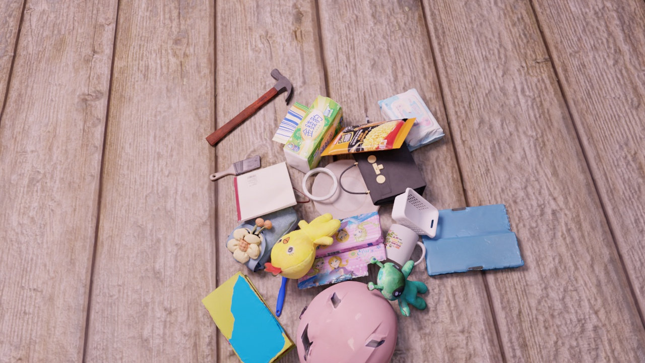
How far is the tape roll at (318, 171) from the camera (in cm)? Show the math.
Opposite edges: (302, 184), (338, 184)
True span ≈ 9.5 cm
Apparent span = 338 − 302 = 36 px
Focal length ≈ 460 px
Depth = focal length × true span / apparent span = 460 × 9.5 / 36 = 121.4 cm
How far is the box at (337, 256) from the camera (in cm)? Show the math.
Opposite edges: (299, 278), (385, 258)
True span ≈ 21.6 cm
Apparent span = √((385 − 299)² + (278 − 258)²) = 88 px
Depth = focal length × true span / apparent span = 460 × 21.6 / 88 = 112.9 cm
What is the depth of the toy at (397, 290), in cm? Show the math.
Opposite edges: (367, 287), (427, 287)
True span ≈ 13.9 cm
Apparent span = 427 − 367 = 60 px
Depth = focal length × true span / apparent span = 460 × 13.9 / 60 = 106.6 cm
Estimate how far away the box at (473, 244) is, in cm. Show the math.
Opposite edges: (423, 243), (515, 234)
True span ≈ 23.1 cm
Apparent span = √((515 − 423)² + (243 − 234)²) = 92 px
Depth = focal length × true span / apparent span = 460 × 23.1 / 92 = 115.5 cm
